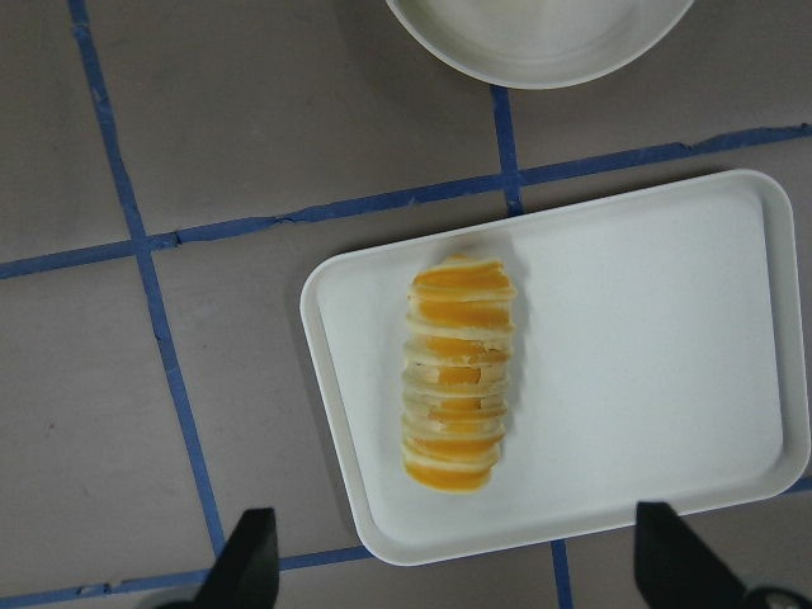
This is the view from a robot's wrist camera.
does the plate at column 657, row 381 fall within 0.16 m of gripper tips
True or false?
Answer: false
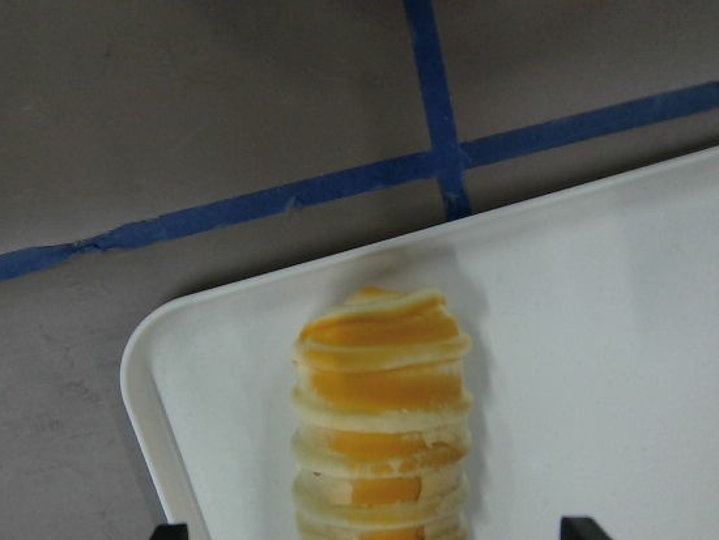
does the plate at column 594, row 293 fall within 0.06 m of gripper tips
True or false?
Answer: false
